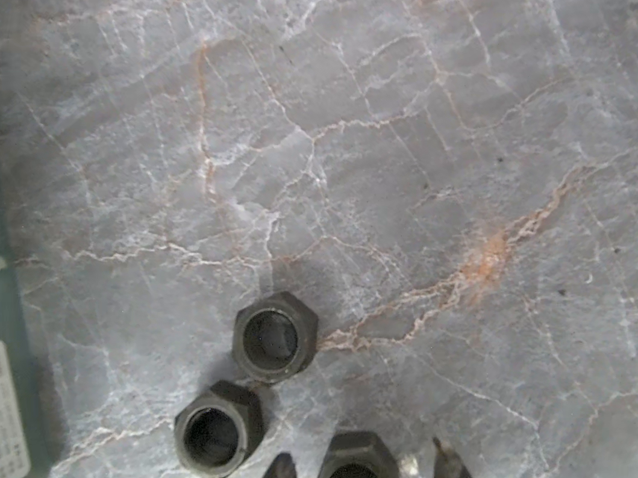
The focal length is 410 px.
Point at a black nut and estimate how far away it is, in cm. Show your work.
Pixel: (218, 430)
Endpoints: (192, 401), (246, 458)
Apparent size = √((246 − 192)² + (458 − 401)²) = 79 px
Real size ≈ 2.0 cm
Depth = focal length × real size ÷ apparent size = 410 × 2.0 ÷ 79 = 10.4 cm
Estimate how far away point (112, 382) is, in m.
0.122
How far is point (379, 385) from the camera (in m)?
0.116
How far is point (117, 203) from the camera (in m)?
0.123
